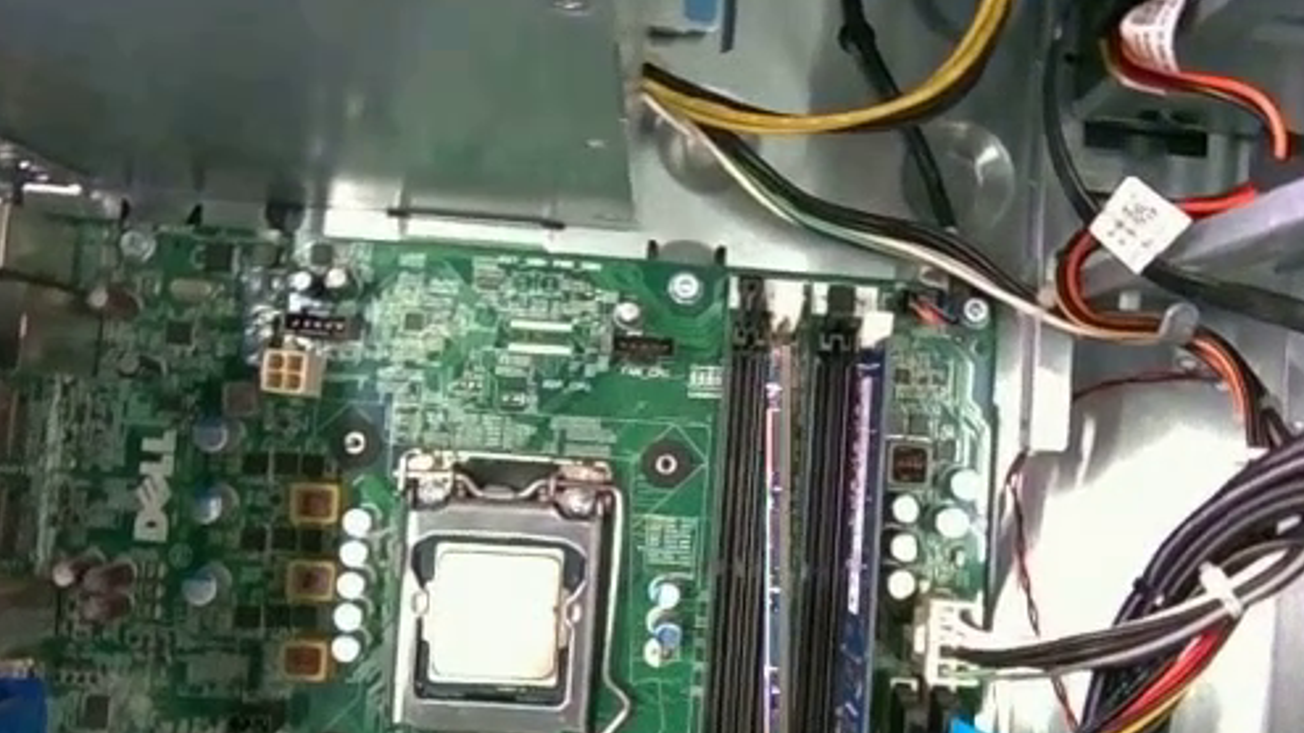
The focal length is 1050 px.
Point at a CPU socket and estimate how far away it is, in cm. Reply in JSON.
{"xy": [515, 539], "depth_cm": 24.9}
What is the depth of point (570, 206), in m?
0.246
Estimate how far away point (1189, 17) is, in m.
0.211
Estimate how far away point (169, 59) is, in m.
0.162
